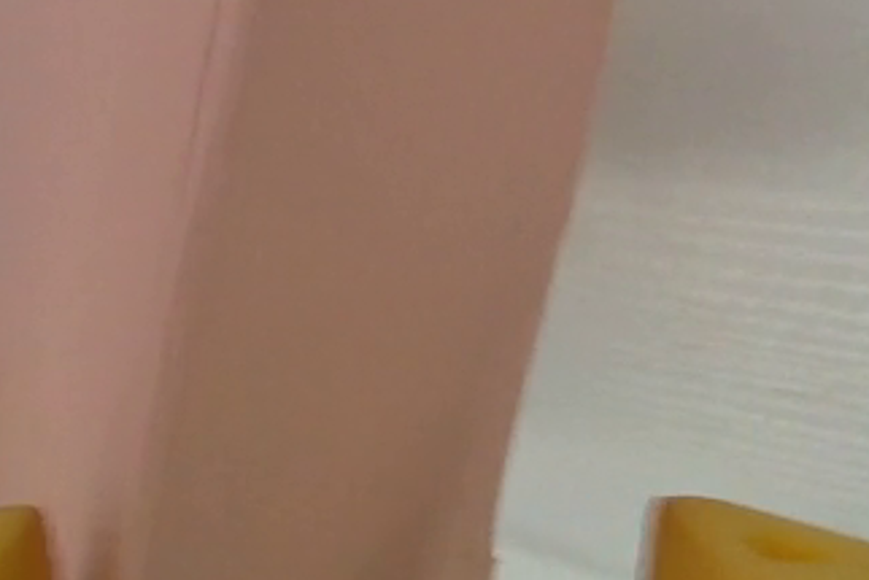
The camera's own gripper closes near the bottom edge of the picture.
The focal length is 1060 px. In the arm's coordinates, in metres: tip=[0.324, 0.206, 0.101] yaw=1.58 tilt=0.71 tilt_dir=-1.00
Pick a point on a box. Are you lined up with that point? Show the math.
Box: at (282, 319)
Spot straight below the gripper: (729, 25)
Offset right in the image ~ -0.012 m
Offset up in the image ~ 0.020 m, ignoring height (the point only appears below the landing spot because of the viewpoint)
Image right, in the arm's axes = (cos(yaw), sin(yaw)) = (cos(1.58), sin(1.58)) = (-0.009, 1.000)
Image up, in the arm's axes = (-sin(yaw), cos(yaw)) = (-1.000, -0.009)
Move = offset right * image right + offset up * image up = -0.012 * (-0.009, 1.000) + 0.020 * (-1.000, -0.009) = (-0.020, -0.012) m
Goal = tip + move = (0.324, 0.206) + (-0.020, -0.012) = (0.304, 0.194) m
Distance to move = sqrt((-0.020)**2 + (-0.012)**2) = 0.023 m
Lined up (within 0.02 m)? 0.023 >= 0.02, so no
